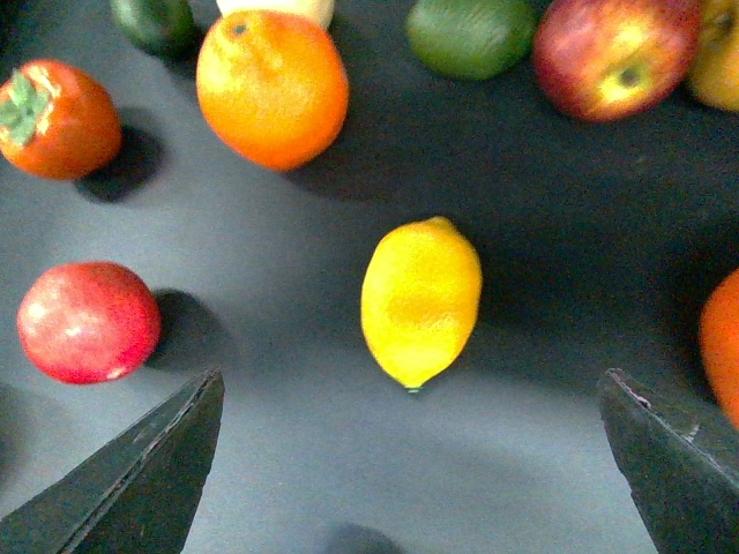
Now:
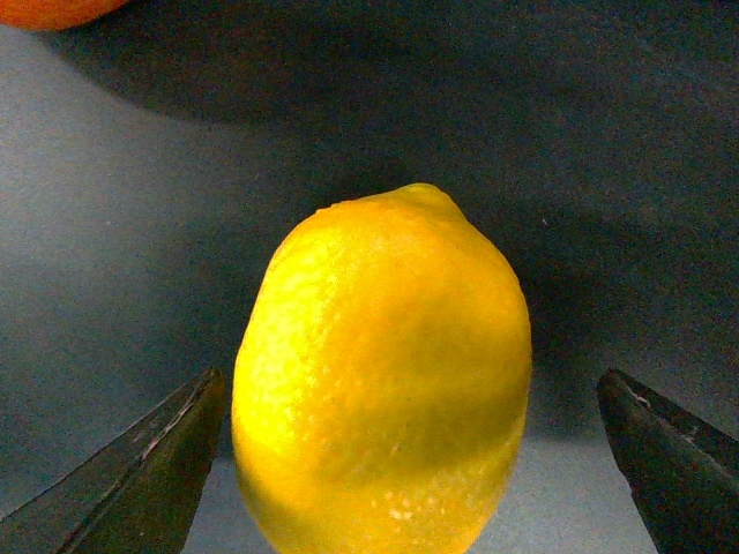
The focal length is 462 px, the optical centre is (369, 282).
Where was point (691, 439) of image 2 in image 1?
on the gripper
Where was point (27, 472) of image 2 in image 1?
[278, 361]
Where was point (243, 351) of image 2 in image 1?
[372, 282]
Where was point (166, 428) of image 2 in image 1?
on the gripper
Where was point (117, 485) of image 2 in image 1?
on the gripper
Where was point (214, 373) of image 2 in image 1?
on the gripper
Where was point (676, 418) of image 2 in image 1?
on the gripper
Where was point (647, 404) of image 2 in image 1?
on the gripper
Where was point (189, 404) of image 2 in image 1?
on the gripper
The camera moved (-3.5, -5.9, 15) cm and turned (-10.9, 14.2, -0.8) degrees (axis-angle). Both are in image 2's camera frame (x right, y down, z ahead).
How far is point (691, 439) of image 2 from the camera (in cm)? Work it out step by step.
In image 1: it moves with the camera, so can't triangulate
Depth ~ 7.6 cm
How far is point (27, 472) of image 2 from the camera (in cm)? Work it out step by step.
In image 1: (278, 361)
Lens distortion: small
Corrected for the turn = (278, 361) rotated by (10.9, -14.2, 0.8) degrees = (152, 273)
Shift in y = 273 - 472 = -199 px
Pixels from centre = 273 - 282 = -9 px
Depth = (focal length * move down - pixels from centre * move ahead) / shift = (462 * (-5.9) - (-9) * 15) / (-199) = (-2725.8 - (-135)) / (-199) = -2590.8 / (-199) = 13.0 cm
